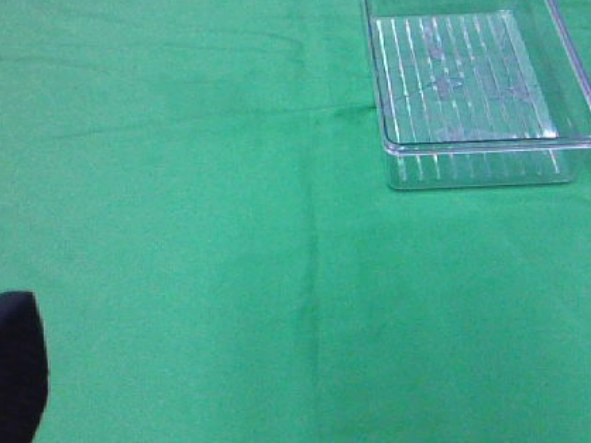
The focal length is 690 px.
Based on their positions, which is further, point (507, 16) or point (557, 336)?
point (507, 16)

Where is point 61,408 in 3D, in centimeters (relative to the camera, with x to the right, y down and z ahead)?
(-11.9, 9.4, 37.2)

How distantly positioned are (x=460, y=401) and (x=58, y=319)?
22.1cm

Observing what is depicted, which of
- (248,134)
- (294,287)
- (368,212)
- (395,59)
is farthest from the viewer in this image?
(395,59)

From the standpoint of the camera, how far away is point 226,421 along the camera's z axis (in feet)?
1.20

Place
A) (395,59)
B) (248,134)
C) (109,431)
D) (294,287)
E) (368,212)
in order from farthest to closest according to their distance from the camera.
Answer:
(395,59)
(248,134)
(368,212)
(294,287)
(109,431)

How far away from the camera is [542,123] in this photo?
46.8cm

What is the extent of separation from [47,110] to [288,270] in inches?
8.46

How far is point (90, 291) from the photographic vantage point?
0.41m

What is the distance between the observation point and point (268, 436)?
36.0 centimetres

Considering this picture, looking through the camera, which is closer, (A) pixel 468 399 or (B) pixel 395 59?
(A) pixel 468 399

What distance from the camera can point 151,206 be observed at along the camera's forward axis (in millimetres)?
441

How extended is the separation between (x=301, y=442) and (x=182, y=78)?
0.893 ft

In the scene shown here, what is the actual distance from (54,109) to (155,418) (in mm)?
237

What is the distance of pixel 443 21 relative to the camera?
532mm

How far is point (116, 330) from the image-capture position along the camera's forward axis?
0.40m

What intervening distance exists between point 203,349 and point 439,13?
32.2 cm

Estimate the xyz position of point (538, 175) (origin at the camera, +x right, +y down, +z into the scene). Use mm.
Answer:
(154, -29, 437)

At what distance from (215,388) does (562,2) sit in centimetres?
40.2

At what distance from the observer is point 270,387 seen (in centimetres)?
37.4

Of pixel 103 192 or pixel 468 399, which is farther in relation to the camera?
pixel 103 192

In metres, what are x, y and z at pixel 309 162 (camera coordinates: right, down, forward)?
(0.009, -0.038, 0.456)

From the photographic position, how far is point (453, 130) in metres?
0.47
